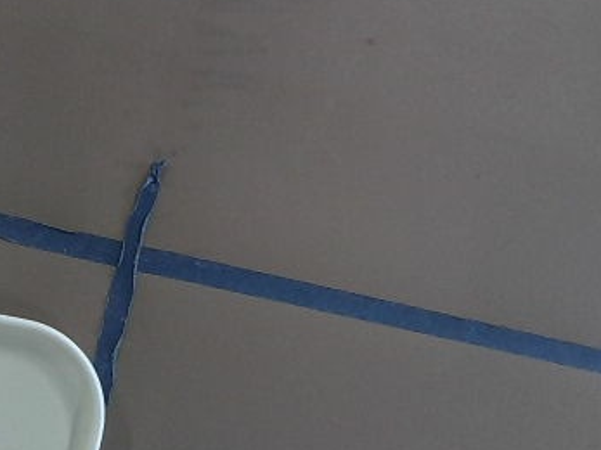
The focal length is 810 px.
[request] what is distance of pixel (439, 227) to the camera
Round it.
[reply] 0.34 m
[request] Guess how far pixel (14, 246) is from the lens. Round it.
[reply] 0.29 m
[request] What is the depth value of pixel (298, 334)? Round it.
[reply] 0.32 m
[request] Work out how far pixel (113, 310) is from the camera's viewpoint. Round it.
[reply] 0.30 m
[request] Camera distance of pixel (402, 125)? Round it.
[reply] 0.34 m
